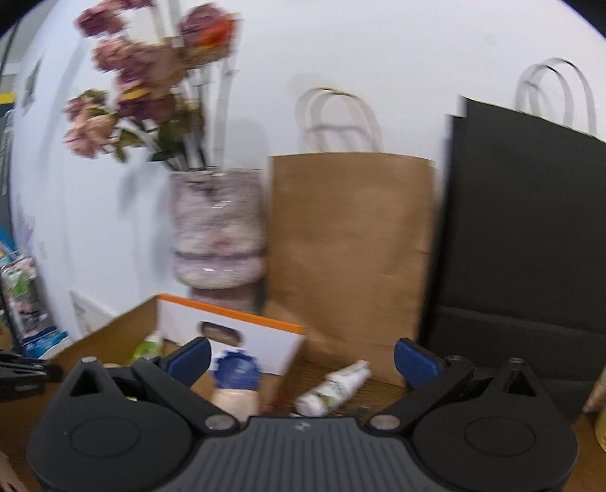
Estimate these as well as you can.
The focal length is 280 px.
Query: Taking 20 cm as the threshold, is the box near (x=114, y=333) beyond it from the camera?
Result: Yes.
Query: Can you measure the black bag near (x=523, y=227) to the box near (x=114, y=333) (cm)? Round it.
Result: 48 cm.
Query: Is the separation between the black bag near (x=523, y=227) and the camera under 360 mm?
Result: Yes.
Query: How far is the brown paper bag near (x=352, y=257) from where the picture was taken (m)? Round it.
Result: 0.32 m.
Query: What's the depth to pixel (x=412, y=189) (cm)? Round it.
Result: 29 cm.
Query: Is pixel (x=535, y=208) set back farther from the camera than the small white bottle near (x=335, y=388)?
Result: No.
